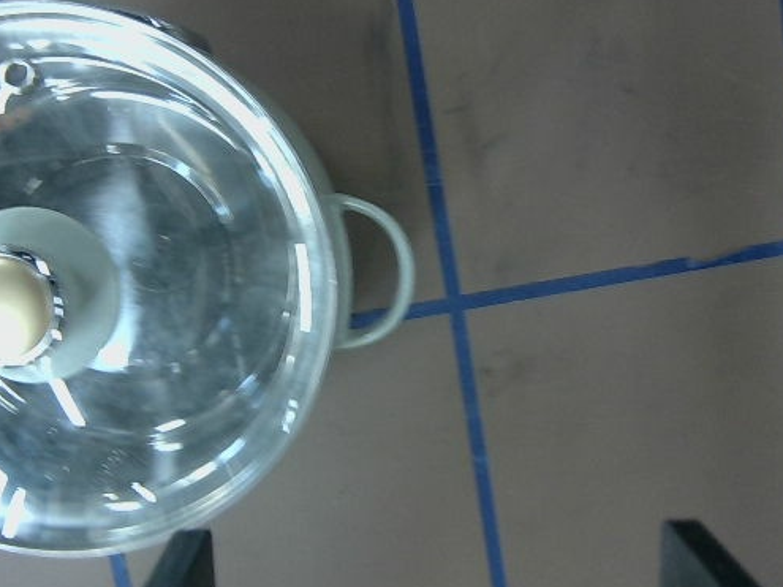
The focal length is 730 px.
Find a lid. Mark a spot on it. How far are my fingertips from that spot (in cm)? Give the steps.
Where the fingertips would meet: pixel (432, 539), depth ≈ 16.0 cm
Lid: pixel (100, 261), depth ≈ 31.0 cm
Forward = object depth - fingertip depth = 31.0 - 16.0 = 15.0 cm
Right of the fingertips ≈ -13.0 cm
Down from the fingertips ≈ -6.1 cm
Straight-line distance = √(forward² + right² + down²) = √(15.0² + (-13.0)² + (-6.1)²) = 20.8 cm
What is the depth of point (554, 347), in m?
0.483
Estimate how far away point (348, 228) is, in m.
0.465
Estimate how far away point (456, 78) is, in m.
0.457
